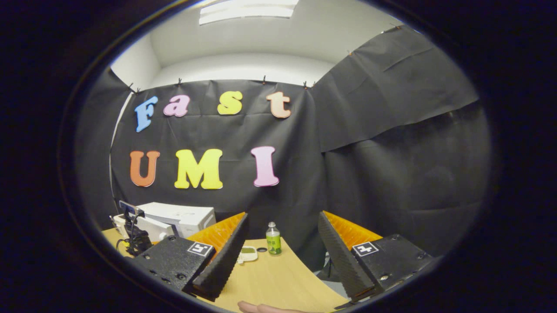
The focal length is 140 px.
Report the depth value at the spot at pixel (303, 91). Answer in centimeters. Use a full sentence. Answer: The estimated depth of the spot at pixel (303, 91) from the camera is 117.2 centimeters.
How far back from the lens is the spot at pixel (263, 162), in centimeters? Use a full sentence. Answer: In camera coordinates, the spot at pixel (263, 162) has a depth of 92.7 centimeters.
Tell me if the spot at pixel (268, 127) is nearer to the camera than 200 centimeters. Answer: Yes
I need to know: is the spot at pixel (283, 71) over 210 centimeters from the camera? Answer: No
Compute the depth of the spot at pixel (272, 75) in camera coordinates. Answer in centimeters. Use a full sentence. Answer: Relative to the camera, the spot at pixel (272, 75) sits at a depth of 116.4 centimeters.
